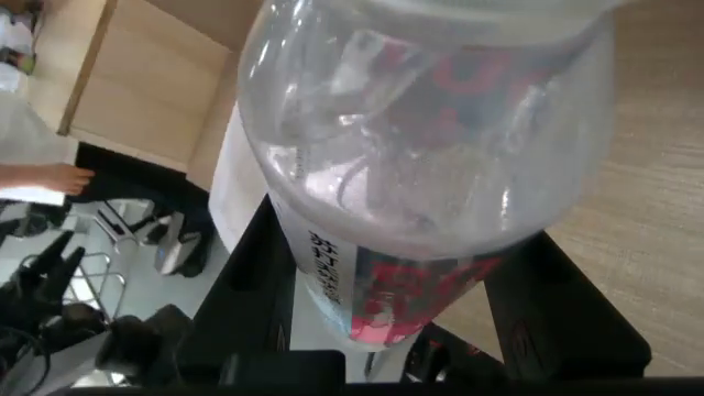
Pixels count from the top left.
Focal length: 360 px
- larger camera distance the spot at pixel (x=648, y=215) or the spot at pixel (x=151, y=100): The spot at pixel (x=151, y=100).
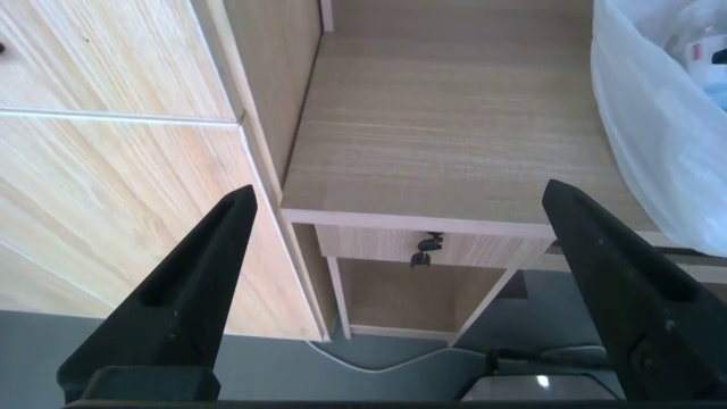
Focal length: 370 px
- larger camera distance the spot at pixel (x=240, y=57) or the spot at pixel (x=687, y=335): The spot at pixel (x=240, y=57).
